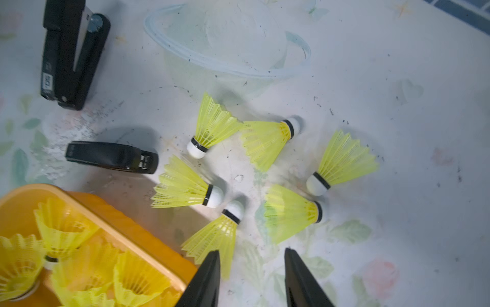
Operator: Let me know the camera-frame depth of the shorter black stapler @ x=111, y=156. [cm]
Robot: 21.2 cm
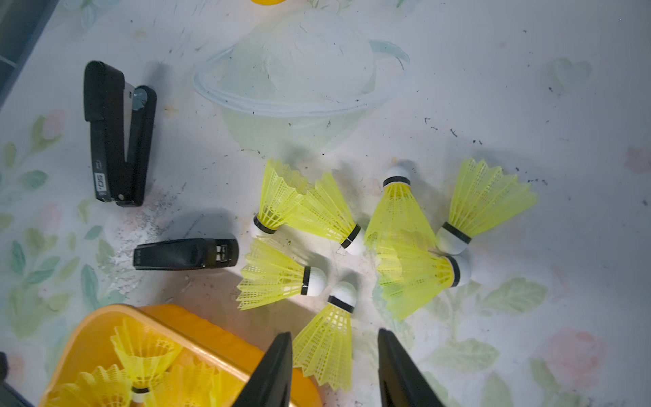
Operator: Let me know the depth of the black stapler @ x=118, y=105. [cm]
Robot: 26.5 cm
